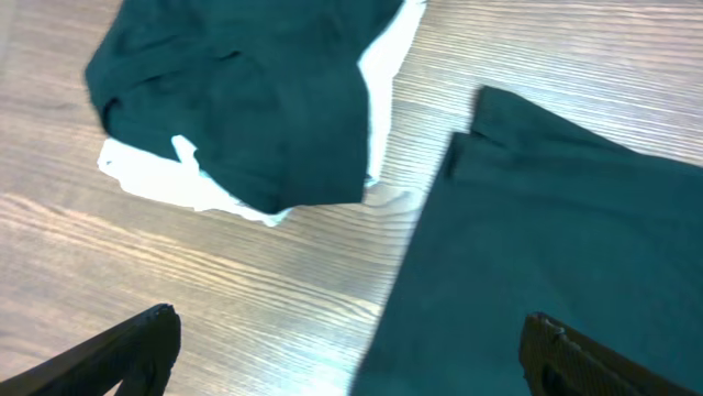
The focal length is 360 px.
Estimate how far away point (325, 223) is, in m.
0.381
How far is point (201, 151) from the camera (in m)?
0.264
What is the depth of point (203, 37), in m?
0.294
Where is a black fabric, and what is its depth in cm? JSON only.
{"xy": [231, 73], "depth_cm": 27.3}
